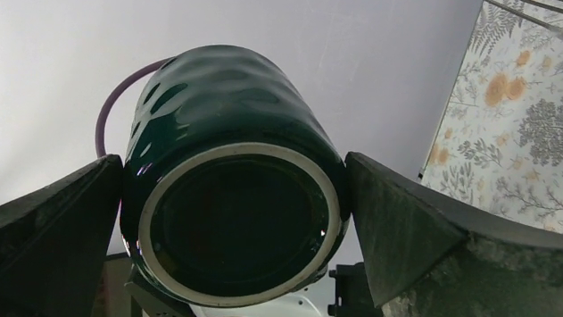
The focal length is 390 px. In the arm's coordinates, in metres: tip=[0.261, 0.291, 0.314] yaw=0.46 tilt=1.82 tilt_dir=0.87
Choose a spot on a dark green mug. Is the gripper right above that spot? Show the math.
Dark green mug: at (235, 212)
Where the gripper would land: (233, 161)
Gap right in the image ≈ -0.018 m
Gap up in the image ≈ -0.003 m
Image right, in the arm's axes = (cos(yaw), sin(yaw)) = (cos(0.46), sin(0.46)) = (0.896, 0.444)
Image up, in the arm's axes = (-sin(yaw), cos(yaw)) = (-0.444, 0.896)
Move = gap right × image right + gap up × image up = -0.018 × (0.896, 0.444) + (-0.003) × (-0.444, 0.896) = (-0.015, -0.011) m
Goal = tip + move = (0.261, 0.291) + (-0.015, -0.011) = (0.246, 0.280) m
Length of the move = √((-0.015)² + (-0.011)²) = 0.019 m
Lined up (within 0.02 m)? 0.019 < 0.02, so yes
